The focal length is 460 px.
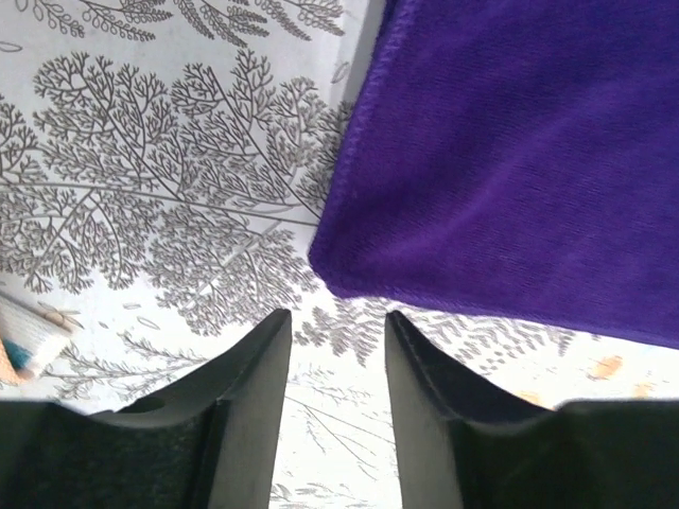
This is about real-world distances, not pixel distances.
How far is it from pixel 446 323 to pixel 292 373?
0.072 m

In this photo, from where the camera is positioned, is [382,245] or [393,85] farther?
[382,245]

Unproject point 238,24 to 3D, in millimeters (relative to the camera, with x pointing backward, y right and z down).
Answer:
(-131, -29, -66)

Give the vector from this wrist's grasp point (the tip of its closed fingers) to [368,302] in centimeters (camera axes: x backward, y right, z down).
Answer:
(-4.1, 1.3, -0.1)

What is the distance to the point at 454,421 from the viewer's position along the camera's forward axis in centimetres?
6.1

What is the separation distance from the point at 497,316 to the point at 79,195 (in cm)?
16.8

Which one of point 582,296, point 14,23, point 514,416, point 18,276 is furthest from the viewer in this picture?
point 582,296

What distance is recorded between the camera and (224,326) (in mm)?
184

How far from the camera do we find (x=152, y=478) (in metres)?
0.052

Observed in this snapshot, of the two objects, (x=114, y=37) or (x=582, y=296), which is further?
(x=582, y=296)

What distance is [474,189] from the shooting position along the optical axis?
0.532ft

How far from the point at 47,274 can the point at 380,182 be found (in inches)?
4.78

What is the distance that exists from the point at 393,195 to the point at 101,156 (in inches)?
3.78

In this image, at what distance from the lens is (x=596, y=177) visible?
172 millimetres

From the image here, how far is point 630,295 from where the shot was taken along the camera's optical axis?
0.682 feet

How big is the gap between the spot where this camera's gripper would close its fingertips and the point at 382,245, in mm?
36

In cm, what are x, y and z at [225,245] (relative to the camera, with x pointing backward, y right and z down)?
(-16.6, -4.1, -0.3)

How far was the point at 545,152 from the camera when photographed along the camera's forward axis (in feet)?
0.534

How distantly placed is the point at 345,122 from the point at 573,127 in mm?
81

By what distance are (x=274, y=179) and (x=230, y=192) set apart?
0.015 metres

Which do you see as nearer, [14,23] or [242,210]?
[14,23]

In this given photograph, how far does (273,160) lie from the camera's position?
153 millimetres

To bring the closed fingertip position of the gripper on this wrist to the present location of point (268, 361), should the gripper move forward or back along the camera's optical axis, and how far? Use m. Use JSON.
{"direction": "back", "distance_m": 0.039}

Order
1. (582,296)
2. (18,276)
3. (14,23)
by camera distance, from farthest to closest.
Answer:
1. (582,296)
2. (18,276)
3. (14,23)

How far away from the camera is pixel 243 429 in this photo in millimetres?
83

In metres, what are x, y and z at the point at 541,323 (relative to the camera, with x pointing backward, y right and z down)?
(-0.214, 0.096, 0.033)

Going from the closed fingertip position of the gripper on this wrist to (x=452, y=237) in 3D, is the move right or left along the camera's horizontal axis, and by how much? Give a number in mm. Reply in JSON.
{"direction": "right", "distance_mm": 44}
